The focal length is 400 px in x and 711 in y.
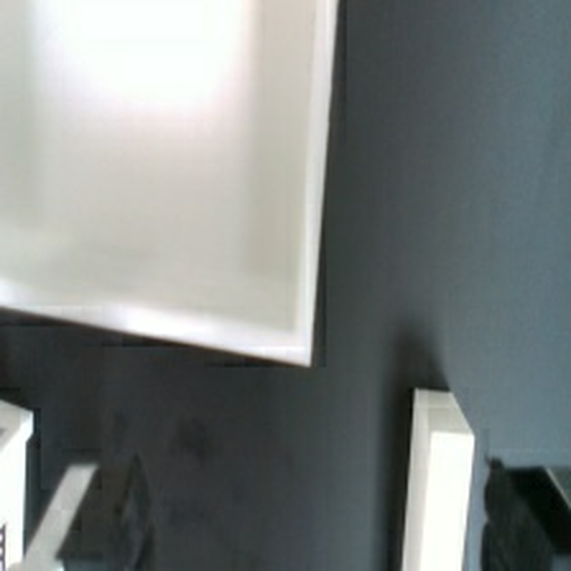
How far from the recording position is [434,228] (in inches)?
8.31

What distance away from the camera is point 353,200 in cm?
21.0

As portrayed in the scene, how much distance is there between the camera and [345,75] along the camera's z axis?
0.201 m

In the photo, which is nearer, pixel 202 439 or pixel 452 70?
pixel 452 70

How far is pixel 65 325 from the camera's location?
22.5cm

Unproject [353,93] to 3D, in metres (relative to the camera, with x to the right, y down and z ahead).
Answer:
(0.032, -0.053, 0.202)

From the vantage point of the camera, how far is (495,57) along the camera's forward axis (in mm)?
198

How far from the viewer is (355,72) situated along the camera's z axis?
0.658ft

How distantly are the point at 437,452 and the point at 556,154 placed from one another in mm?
105

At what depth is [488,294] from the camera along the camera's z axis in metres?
0.215

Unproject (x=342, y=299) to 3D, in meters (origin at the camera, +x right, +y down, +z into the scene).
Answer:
(0.029, 0.006, 0.218)

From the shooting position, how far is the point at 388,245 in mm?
213

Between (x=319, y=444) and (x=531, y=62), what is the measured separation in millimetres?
155

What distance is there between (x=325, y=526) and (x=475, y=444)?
8.9cm

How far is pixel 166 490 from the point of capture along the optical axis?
0.236m

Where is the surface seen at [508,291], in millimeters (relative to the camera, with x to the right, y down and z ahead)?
(116, 3, 215)

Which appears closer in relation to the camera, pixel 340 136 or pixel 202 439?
pixel 340 136

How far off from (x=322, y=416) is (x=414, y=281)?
66 millimetres

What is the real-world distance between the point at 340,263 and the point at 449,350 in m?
0.066

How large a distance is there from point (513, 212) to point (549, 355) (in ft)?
0.166
